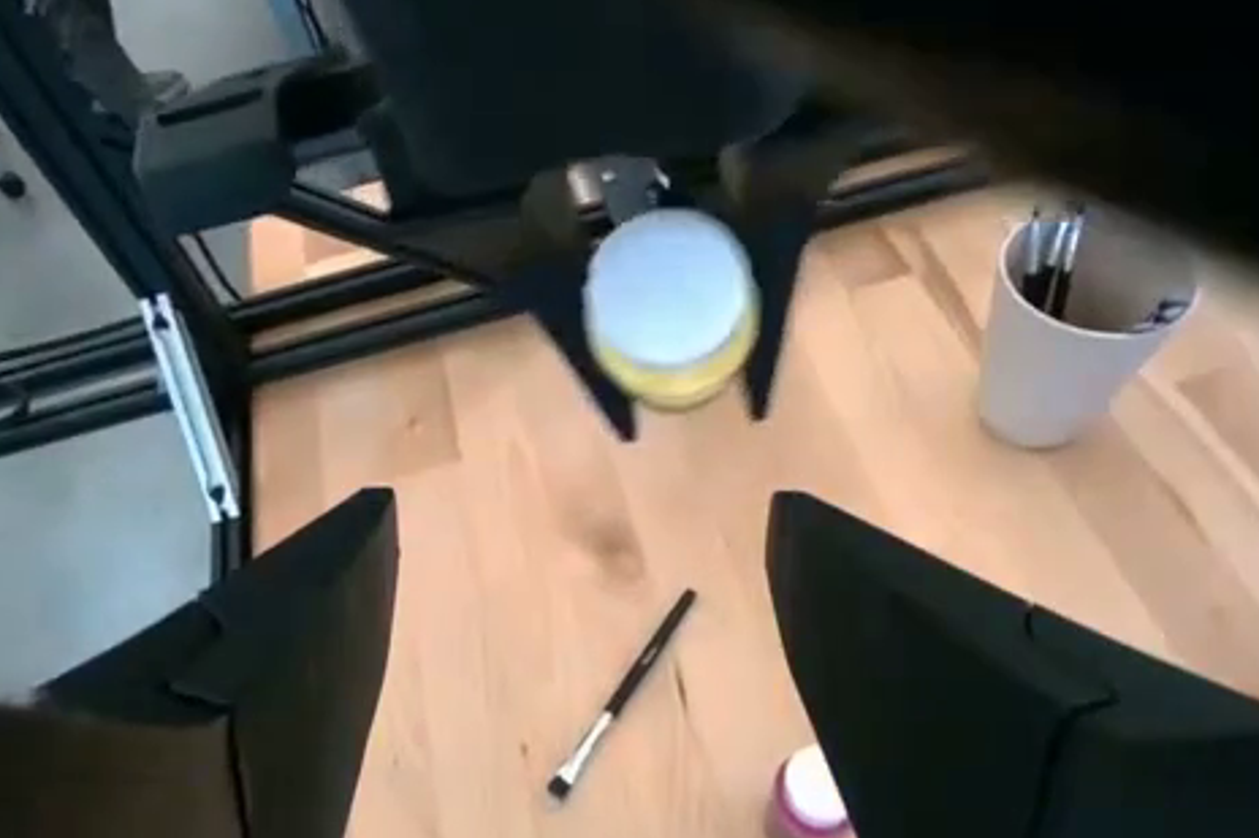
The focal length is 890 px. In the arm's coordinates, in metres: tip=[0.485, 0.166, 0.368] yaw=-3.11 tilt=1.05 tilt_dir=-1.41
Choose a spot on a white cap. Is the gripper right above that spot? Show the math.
White cap: at (666, 280)
Where the gripper would land: below the image
Offset right in the image ≈ 0.015 m
Offset up in the image ≈ 0.054 m
Image right, in the arm's axes = (cos(yaw), sin(yaw)) = (cos(-3.11), sin(-3.11)) = (-1.000, -0.032)
Image up, in the arm's axes = (-sin(yaw), cos(yaw)) = (0.032, -1.000)
Move = offset right × image right + offset up × image up = 0.015 × (-1.000, -0.032) + 0.054 × (0.032, -1.000) = (-0.013, -0.054) m
New position = tip + move = (0.485, 0.166) + (-0.013, -0.054) = (0.472, 0.112) m
Distance to move = √((-0.013)² + (-0.054)²) = 0.056 m
Lined up (within 0.02 m)? 0.056 ≥ 0.02, so no
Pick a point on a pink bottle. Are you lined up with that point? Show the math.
Pink bottle: at (804, 817)
Where the gripper would land: below the image
Offset right in the image ≈ 0.042 m
Offset up in the image ≈ 0.025 m
Image right, in the arm's axes = (cos(yaw), sin(yaw)) = (cos(-3.11), sin(-3.11)) = (-1.000, -0.032)
Image up, in the arm's axes = (-sin(yaw), cos(yaw)) = (0.032, -1.000)
Move = offset right × image right + offset up × image up = 0.042 × (-1.000, -0.032) + 0.025 × (0.032, -1.000) = (-0.041, -0.026) m
New position = tip + move = (0.485, 0.166) + (-0.041, -0.026) = (0.444, 0.140) m
Distance to move = √((-0.041)² + (-0.026)²) = 0.049 m
Lined up (within 0.02 m)? 0.049 ≥ 0.02, so no
